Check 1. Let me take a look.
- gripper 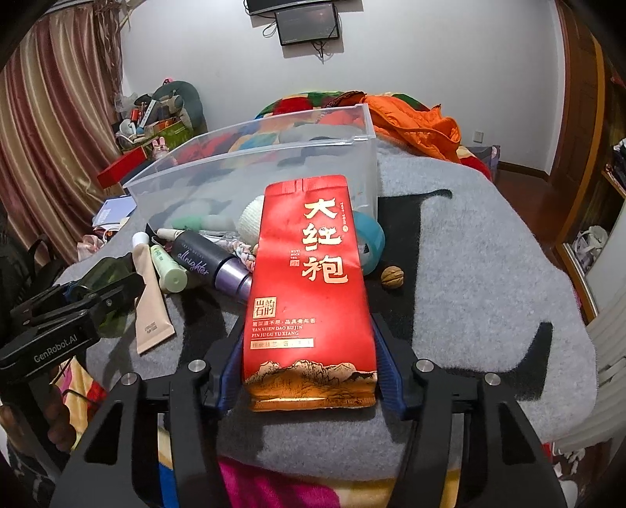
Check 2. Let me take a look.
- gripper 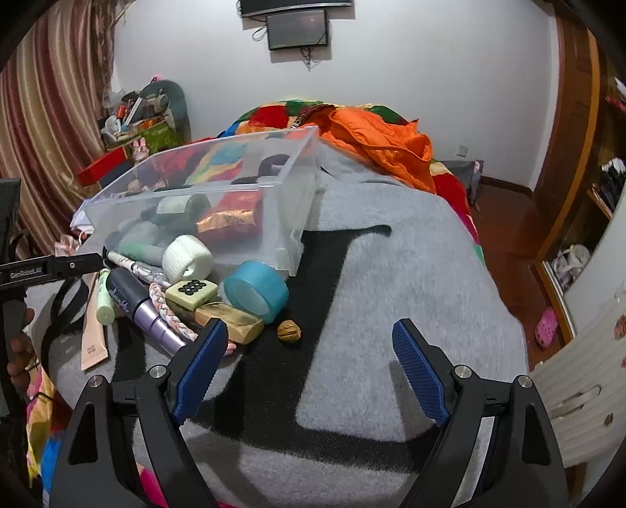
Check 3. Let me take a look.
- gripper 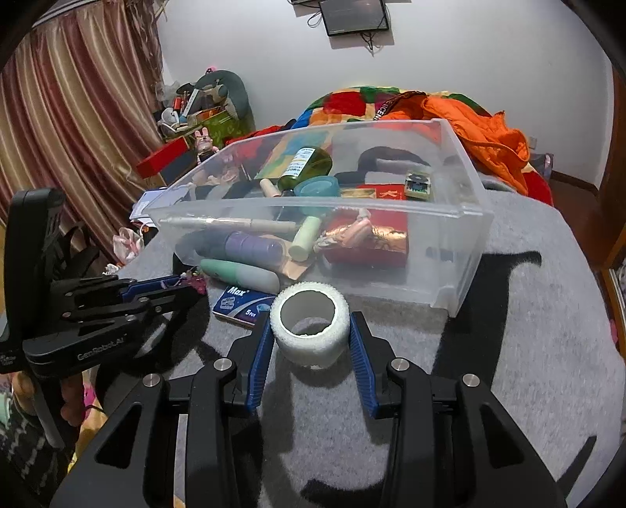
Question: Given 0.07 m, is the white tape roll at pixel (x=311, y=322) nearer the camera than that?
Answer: No.

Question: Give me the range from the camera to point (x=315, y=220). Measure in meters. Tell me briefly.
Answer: Looks like 0.117 m.

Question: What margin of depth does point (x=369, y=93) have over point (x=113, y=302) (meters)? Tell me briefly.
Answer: It's 0.555 m farther away.

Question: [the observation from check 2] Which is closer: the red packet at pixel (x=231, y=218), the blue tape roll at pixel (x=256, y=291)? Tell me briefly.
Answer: The blue tape roll is closer.

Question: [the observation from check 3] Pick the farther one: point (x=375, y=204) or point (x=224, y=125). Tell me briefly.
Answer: That's point (x=224, y=125).

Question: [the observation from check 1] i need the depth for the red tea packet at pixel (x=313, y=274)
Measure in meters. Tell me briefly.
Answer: 0.114 m or so.

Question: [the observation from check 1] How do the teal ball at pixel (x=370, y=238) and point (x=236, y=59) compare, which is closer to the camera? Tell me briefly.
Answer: Looks like the teal ball at pixel (x=370, y=238).

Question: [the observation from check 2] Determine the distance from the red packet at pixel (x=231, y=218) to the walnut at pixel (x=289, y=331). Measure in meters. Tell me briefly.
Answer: Somewhere around 0.087 m.

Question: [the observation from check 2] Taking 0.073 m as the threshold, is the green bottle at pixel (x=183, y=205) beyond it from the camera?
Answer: Yes.

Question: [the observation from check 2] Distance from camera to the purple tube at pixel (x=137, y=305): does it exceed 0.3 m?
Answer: No.

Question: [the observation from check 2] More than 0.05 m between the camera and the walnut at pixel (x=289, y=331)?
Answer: Yes.

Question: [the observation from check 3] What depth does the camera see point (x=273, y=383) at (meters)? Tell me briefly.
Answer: 0.123 m from the camera.

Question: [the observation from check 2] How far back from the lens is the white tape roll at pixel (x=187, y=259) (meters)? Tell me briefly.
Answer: Roughly 0.156 m.

